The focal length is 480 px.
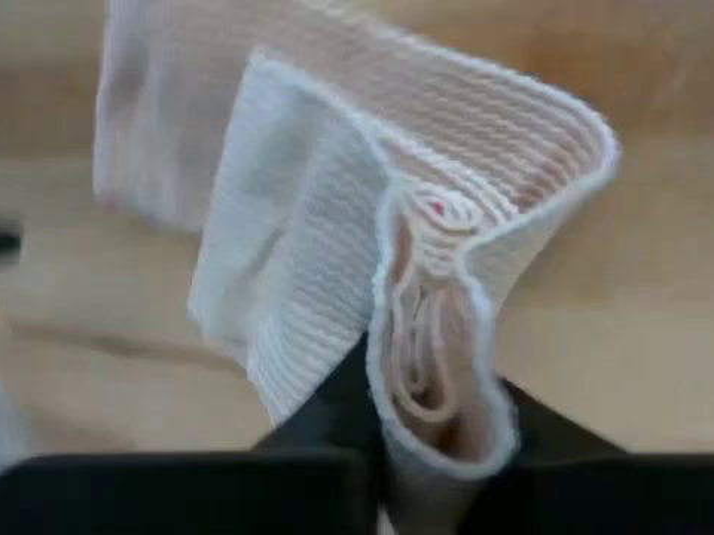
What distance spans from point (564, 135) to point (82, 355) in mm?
218

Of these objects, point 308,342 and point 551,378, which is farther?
point 551,378

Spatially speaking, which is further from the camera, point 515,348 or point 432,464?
point 515,348

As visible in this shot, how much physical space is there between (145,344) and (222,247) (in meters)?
0.091

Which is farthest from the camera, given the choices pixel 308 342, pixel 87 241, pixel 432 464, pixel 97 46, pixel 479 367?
pixel 87 241

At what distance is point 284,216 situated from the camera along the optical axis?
12.0 cm

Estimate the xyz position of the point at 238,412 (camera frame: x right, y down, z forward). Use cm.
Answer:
(-5.0, 6.1, 20.2)

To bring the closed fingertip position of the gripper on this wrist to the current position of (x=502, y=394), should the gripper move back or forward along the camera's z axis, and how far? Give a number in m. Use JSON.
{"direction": "back", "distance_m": 0.035}

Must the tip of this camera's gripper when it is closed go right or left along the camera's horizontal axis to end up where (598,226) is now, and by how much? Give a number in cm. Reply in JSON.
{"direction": "right", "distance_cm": 4.8}

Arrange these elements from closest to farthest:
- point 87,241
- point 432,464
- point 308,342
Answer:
point 432,464, point 308,342, point 87,241

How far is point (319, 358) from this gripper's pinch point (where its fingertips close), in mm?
21

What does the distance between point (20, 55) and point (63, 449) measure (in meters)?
0.220

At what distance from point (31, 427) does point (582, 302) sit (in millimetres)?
297

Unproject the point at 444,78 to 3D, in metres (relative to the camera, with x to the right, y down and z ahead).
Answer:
(0.019, -0.041, 0.104)

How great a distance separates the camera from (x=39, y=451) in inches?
11.23

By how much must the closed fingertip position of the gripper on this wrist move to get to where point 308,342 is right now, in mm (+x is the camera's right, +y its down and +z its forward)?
(-23, -1, 6)

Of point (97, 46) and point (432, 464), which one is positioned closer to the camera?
point (432, 464)

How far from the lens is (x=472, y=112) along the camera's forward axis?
104 mm

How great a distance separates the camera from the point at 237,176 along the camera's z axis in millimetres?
125

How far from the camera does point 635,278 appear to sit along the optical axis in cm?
12.1

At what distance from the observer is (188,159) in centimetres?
14.2

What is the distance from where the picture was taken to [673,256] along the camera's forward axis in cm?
11.6

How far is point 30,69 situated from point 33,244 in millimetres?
73

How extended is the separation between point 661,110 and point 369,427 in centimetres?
9.2

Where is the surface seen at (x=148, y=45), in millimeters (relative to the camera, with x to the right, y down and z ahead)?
(-56, -60, 129)

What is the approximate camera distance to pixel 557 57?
103mm

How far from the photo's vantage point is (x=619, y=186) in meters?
0.112
